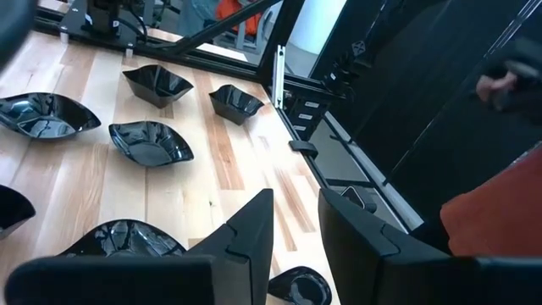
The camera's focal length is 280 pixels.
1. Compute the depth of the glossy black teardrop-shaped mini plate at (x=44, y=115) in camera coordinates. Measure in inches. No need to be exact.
13 in
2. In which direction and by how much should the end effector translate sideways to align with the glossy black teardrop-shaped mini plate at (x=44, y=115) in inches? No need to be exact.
Left by 12 in
